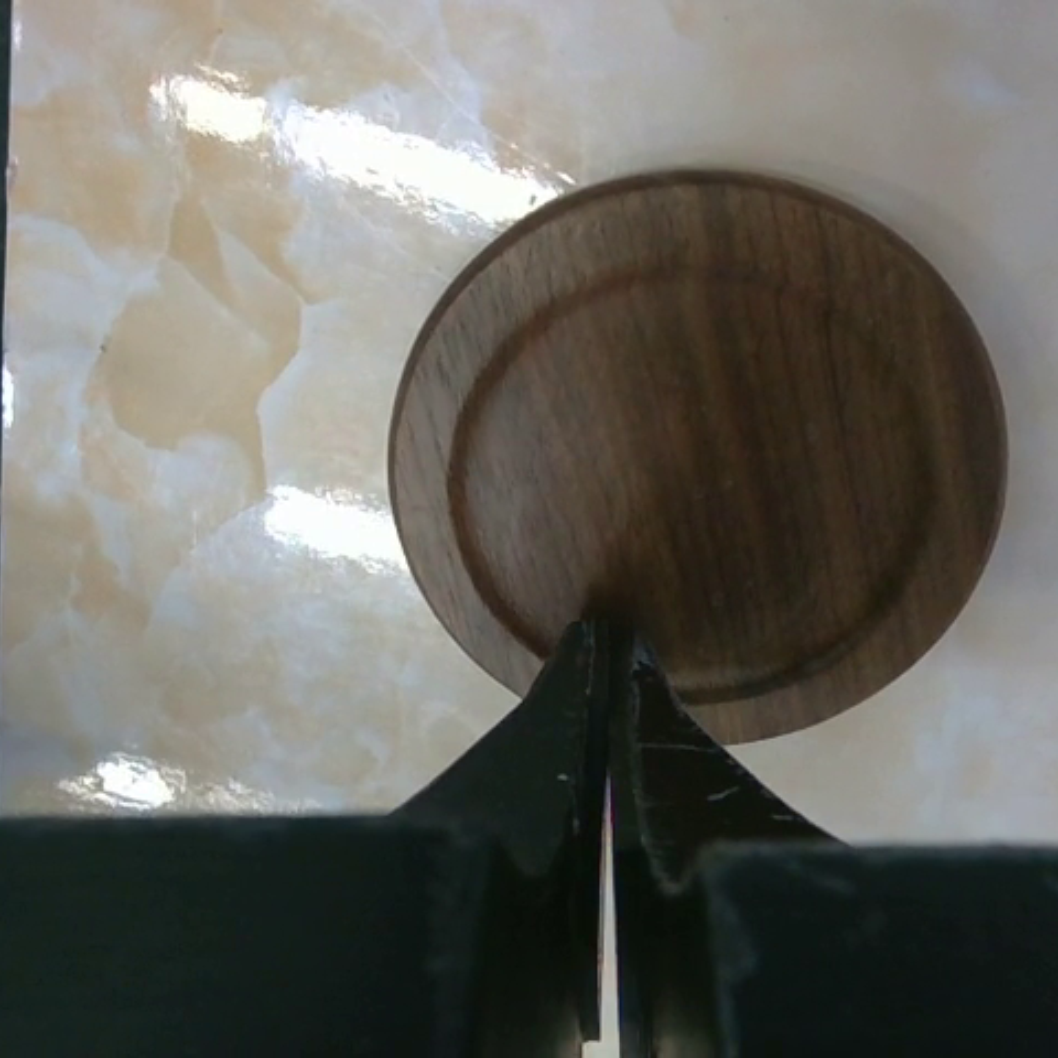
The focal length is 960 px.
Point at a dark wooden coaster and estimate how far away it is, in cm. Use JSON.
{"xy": [695, 446], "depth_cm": 13.3}
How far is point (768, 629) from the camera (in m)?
0.15
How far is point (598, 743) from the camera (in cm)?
9.7
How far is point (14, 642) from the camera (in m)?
0.17
